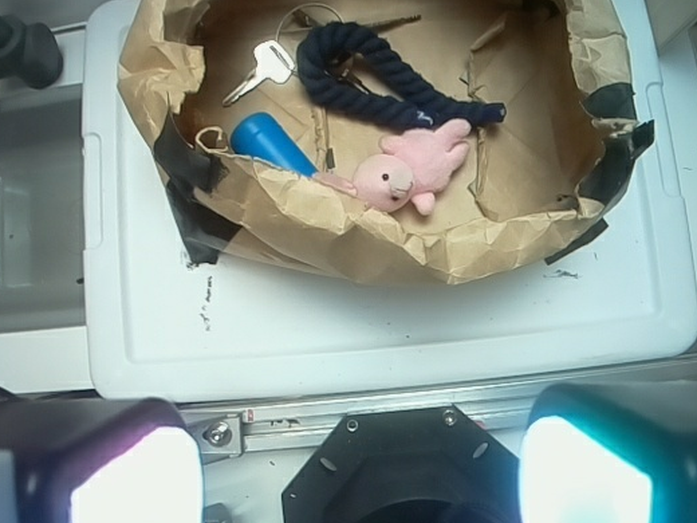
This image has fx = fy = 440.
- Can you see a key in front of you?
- Yes, a silver-coloured one.
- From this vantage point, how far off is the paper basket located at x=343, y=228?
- 19.3 cm
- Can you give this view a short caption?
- A pink plush toy, a key, a dark rope loop and a blue object sit in a taped brown paper container on a white lid.
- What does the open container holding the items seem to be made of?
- Crumpled brown paper
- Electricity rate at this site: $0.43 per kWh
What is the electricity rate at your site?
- The electricity rate here is $0.43 per kWh.
